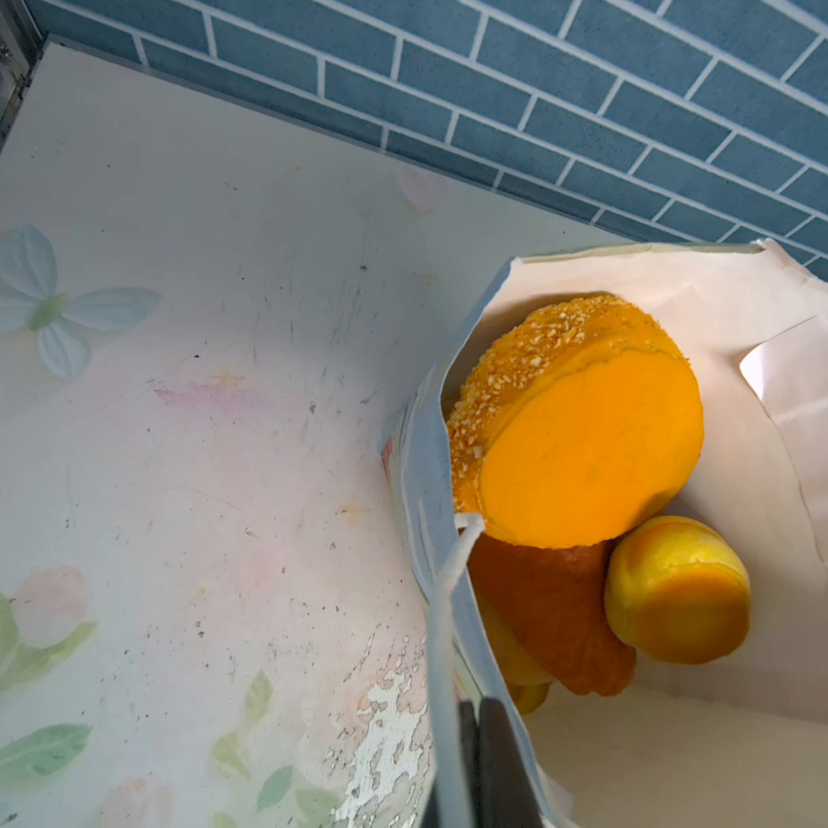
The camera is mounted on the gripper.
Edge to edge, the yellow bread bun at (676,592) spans 58 mm.
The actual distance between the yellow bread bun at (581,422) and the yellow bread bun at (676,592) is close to 84 mm.
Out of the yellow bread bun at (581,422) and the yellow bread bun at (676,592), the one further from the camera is the yellow bread bun at (676,592).
